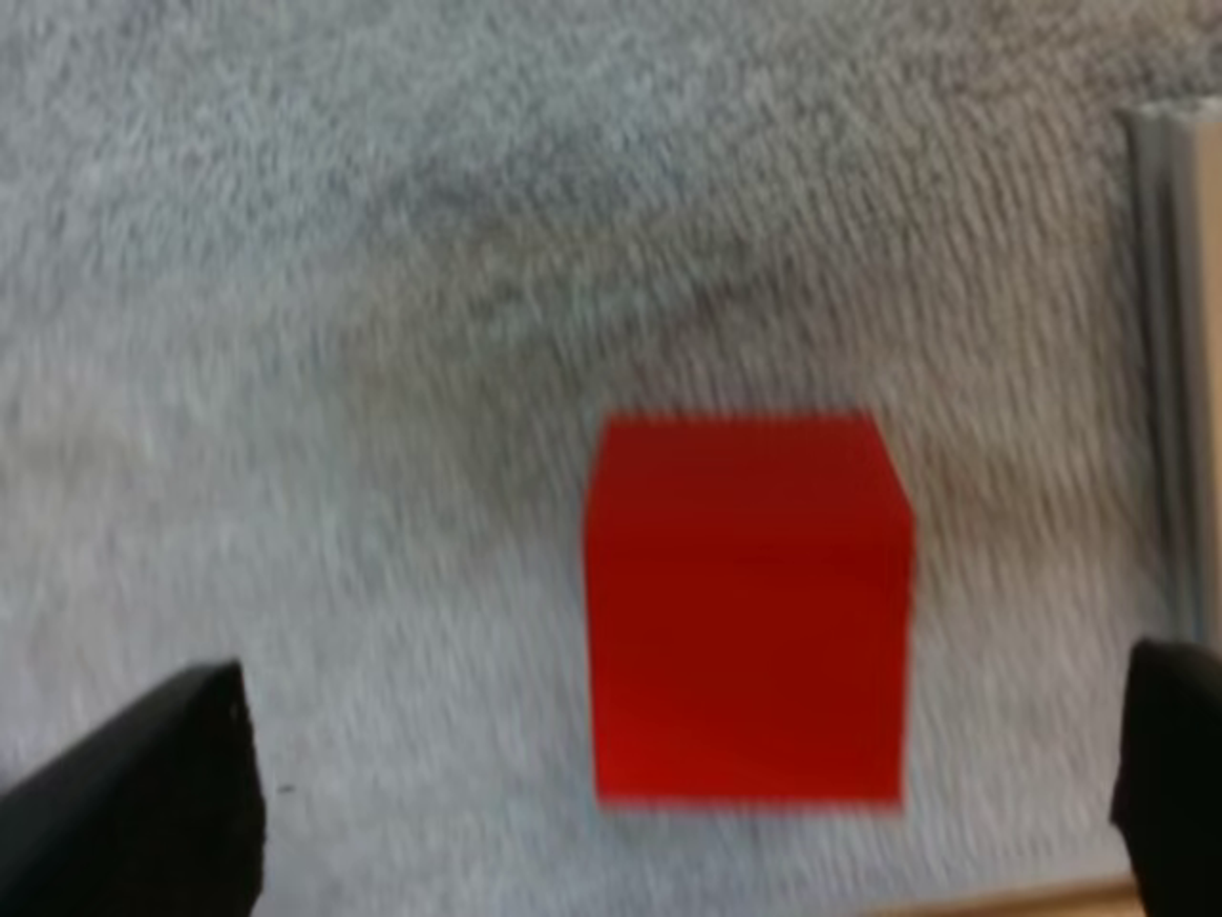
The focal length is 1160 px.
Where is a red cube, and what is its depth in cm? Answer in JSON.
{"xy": [745, 602], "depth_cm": 12.9}
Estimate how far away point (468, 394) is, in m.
0.17
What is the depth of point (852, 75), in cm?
15.4
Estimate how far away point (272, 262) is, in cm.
16.6
